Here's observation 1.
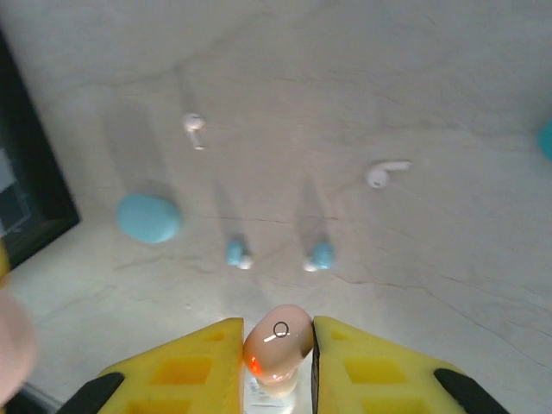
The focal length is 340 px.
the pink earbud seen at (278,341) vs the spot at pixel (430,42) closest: the pink earbud seen at (278,341)
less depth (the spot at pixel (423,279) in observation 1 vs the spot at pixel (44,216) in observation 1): the spot at pixel (423,279) in observation 1
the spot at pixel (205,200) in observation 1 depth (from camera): 312 mm
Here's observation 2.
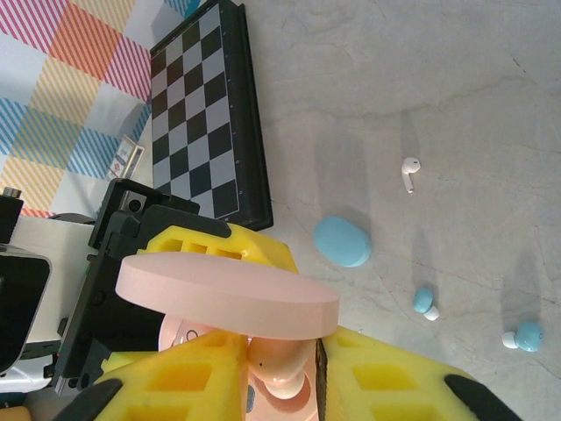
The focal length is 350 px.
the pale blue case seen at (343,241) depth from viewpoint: 334 mm
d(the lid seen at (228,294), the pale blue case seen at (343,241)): 273 mm
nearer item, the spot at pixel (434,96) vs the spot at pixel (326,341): the spot at pixel (326,341)
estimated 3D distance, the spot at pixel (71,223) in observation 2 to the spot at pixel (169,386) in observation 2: 108 mm
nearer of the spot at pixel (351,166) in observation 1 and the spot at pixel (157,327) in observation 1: the spot at pixel (351,166) in observation 1
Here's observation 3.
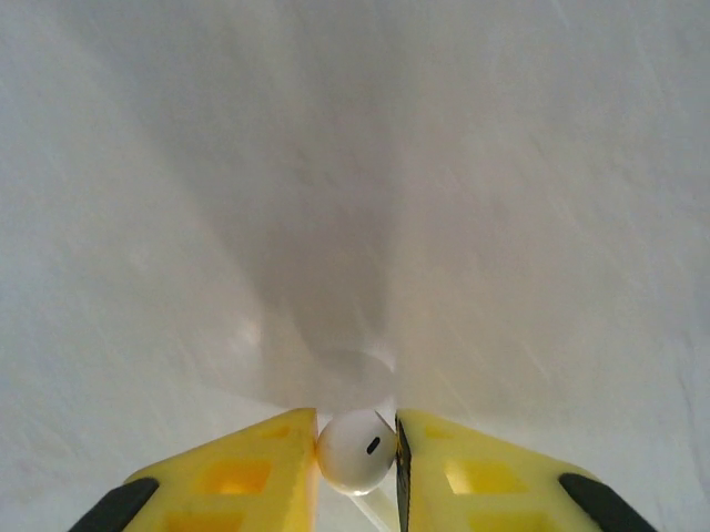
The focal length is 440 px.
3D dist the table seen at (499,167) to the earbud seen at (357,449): 58 mm
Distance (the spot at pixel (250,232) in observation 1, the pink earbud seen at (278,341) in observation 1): 216 mm
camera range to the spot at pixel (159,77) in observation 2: 555 mm
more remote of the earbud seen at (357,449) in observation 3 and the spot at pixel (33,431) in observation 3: the spot at pixel (33,431) in observation 3
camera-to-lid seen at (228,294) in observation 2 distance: 72 mm
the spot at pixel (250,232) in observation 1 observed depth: 298 mm
